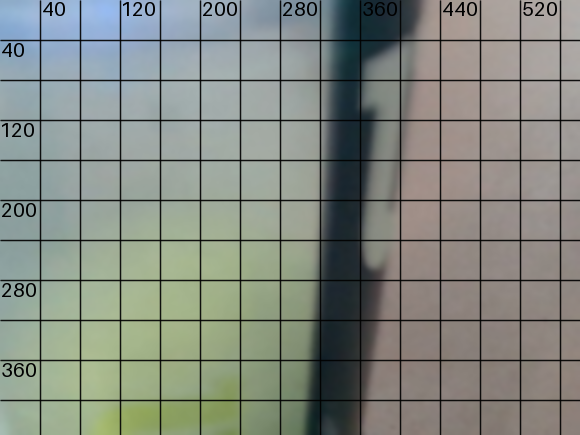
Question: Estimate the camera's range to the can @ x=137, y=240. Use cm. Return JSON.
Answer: {"result_cm": 7.7}

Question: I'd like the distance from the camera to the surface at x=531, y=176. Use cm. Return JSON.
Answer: {"result_cm": 40.0}

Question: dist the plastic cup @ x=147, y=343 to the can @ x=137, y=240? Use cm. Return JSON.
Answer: {"result_cm": 1.6}

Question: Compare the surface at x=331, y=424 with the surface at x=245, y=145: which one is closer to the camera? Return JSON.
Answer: {"result": "surface at x=245, y=145"}

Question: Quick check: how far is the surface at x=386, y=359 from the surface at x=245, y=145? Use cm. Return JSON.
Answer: {"result_cm": 22.4}

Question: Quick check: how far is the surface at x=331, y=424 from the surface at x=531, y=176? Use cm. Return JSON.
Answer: {"result_cm": 29.5}

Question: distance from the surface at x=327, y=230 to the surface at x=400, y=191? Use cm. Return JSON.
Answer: {"result_cm": 14.8}

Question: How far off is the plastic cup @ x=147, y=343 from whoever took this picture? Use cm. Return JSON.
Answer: {"result_cm": 8.4}

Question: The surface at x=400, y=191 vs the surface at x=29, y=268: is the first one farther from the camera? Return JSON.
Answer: {"result": true}

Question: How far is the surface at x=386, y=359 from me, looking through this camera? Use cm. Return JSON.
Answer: {"result_cm": 28.5}

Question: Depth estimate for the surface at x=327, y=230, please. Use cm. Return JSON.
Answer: {"result_cm": 24.3}

